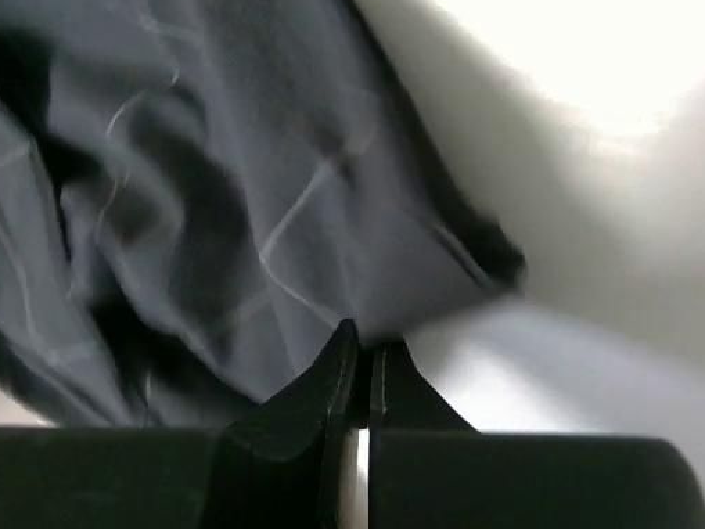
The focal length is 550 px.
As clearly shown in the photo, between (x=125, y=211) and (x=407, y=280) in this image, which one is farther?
(x=125, y=211)

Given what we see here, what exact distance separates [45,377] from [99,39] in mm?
162

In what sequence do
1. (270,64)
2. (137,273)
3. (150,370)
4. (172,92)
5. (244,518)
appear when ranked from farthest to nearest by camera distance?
(150,370) → (137,273) → (172,92) → (270,64) → (244,518)

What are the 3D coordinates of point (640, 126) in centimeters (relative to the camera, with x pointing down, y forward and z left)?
(-2.8, 10.5, -5.8)

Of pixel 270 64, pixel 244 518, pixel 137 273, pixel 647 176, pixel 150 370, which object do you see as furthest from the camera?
pixel 150 370

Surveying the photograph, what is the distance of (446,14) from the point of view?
0.123 m

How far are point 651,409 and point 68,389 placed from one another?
246 millimetres

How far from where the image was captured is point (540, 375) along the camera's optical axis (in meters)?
0.151

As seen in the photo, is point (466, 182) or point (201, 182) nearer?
point (466, 182)

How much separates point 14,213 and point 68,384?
80mm

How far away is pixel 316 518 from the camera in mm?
56

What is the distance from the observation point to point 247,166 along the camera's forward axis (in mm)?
170

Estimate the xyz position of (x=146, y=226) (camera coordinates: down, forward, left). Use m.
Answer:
(-0.015, 0.214, 0.079)

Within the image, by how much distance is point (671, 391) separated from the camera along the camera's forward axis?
0.124 m

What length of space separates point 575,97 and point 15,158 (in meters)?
0.231

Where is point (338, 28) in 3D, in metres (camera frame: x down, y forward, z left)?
(-0.060, 0.137, 0.003)

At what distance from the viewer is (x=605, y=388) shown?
0.137 metres

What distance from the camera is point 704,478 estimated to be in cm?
12.9

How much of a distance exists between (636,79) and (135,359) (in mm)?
217

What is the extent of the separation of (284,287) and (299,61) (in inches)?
2.73

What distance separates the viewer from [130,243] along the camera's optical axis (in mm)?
218

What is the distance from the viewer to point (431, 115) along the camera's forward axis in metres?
0.137

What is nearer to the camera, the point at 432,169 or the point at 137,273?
the point at 432,169
